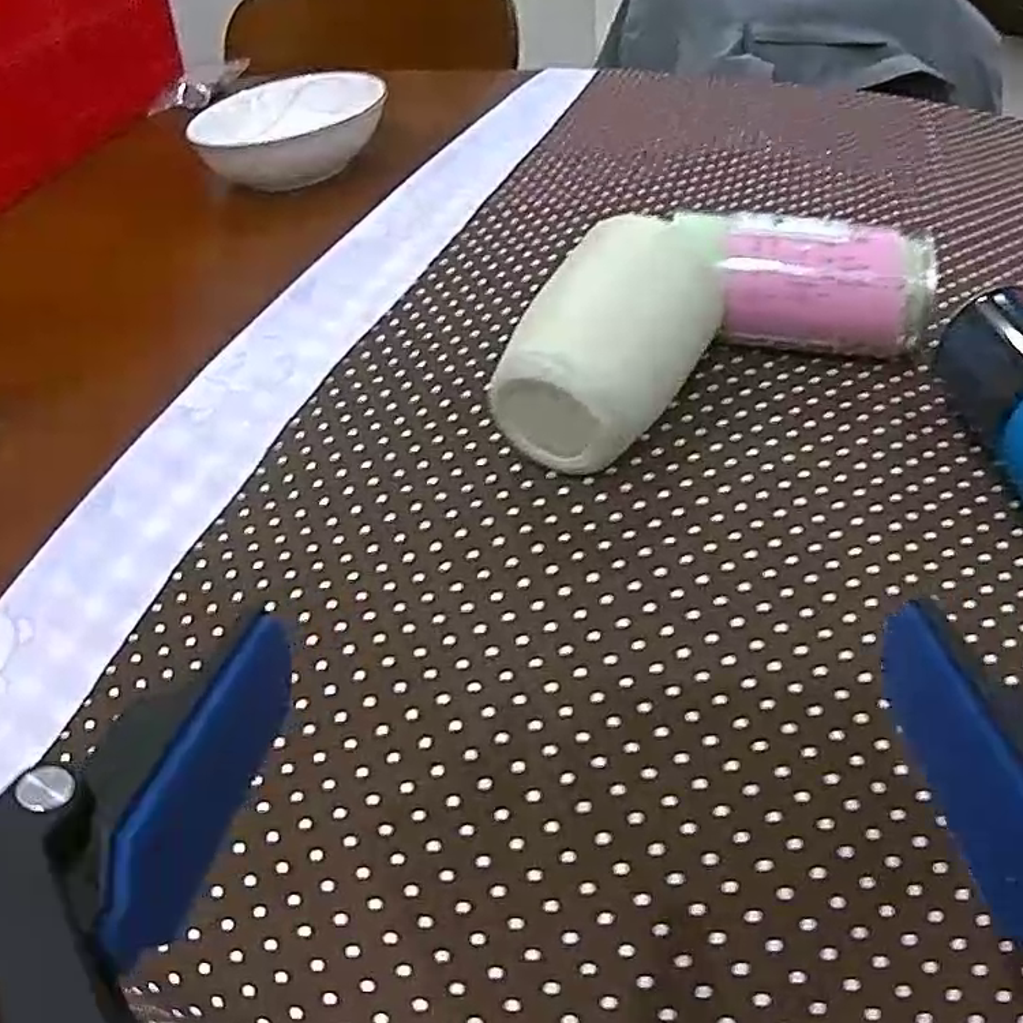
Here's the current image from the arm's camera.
Is a finger opening of 3 centimetres wide enough for the pink-wrapped jar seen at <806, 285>? Return a boolean.
=> False
Across the image, toward the red bag seen at <56, 52>, which way does the white bowl seen at <261, 156> need to go? Left or right?
=> Left
Toward which side of the image, left or right, must the pink-wrapped jar move to be horizontally centred?
=> Left
which direction in depth does the white bowl seen at <261, 156> travel to get to the pink-wrapped jar: farther from the camera or closer to it?
=> Closer
What is the depth of the red bag seen at <56, 52> relative to the pink-wrapped jar, as seen from the camera: closer or farther?
=> Farther
Up or down: where is the pink-wrapped jar in the image relative to the red bag seen at <56, 52>?
=> Down
